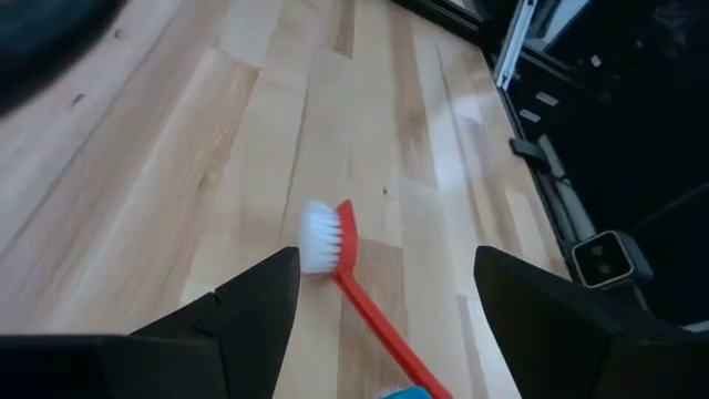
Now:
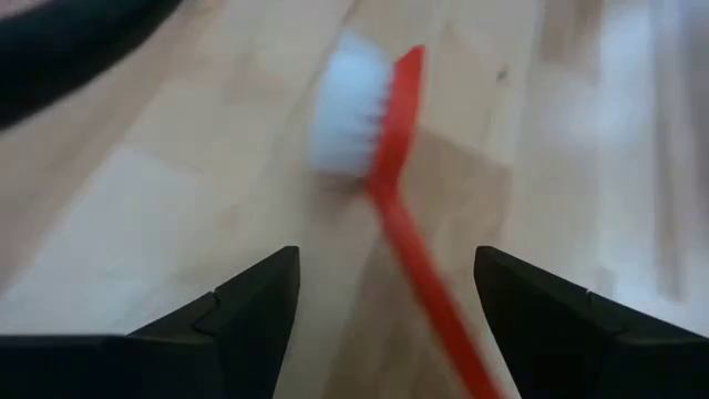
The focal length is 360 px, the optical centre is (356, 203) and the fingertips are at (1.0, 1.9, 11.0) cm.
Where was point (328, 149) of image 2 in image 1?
[310, 261]
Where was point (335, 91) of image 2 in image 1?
[309, 232]
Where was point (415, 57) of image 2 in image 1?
[348, 206]
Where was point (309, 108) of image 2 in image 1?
[286, 231]
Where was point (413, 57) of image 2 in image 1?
[347, 206]
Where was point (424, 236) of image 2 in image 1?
[366, 296]
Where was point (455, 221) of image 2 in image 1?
[379, 284]
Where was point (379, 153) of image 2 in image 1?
[341, 260]
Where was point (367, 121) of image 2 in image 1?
[331, 245]
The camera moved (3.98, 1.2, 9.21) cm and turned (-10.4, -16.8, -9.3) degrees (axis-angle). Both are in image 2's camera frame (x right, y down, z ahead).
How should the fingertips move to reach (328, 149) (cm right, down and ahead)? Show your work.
Same point in image 1: (310, 261)
Lens distortion: small
With the camera's turn undone = (310, 261) rotated by (10.4, 16.8, 9.3) degrees = (413, 196)
Disparity in x = 413 - 328 = 85 px
Pixels from centre = 413 - 356 = 57 px
Depth = (focal length * move right - pixels from centre * move ahead) / disparity = (360 * 3.98 - 57 * 9.21) / 85 = (1432.8 - 524.97) / 85 = 907.83 / 85 = 10.7 cm
Right of the camera = (x - centre x) * depth / focal length = (328 - 356) * 10.7 / 360 = -0.8 cm
Down from the camera = (y - centre y) * depth / focal length = (149 - 203) * 10.7 / 360 = -1.6 cm
From the fingertips = (right, down, depth) - fingertips = (-0.8, -1.6, 10.7) - (1.0, 1.9, 11.0) = (-1.8, -3.5, -0.3) cm
Between the fingers? no
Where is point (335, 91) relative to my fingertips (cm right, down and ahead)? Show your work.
Same point in image 1: (309, 232)
Lens distortion: small
With the camera's turn undone = (309, 232) rotated by (10.4, 16.8, 9.3) degrees = (416, 167)
Disparity in x = 416 - 335 = 81 px
Pixels from centre = 416 - 356 = 60 px
Depth = (focal length * move right - pixels from centre * move ahead) / disparity = (360 * 3.98 - 60 * 9.21) / 81 = (1432.8 - 552.6) / 81 = 880.2 / 81 = 10.9 cm
Right of the camera = (x - centre x) * depth / focal length = (335 - 356) * 10.9 / 360 = -0.6 cm
Down from the camera = (y - centre y) * depth / focal length = (91 - 203) * 10.9 / 360 = -3.4 cm
From the fingertips = (right, down, depth) - fingertips = (-0.6, -3.4, 10.9) - (1.0, 1.9, 11.0) = (-1.6, -5.3, -0.1) cm
Between the fingers? no
